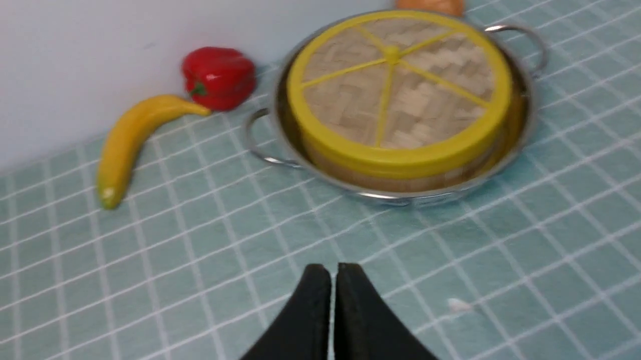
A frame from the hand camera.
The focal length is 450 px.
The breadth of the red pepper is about 8.7 cm.
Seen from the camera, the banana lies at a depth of 57.8 cm.
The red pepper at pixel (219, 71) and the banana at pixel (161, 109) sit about 9.6 cm from each other.
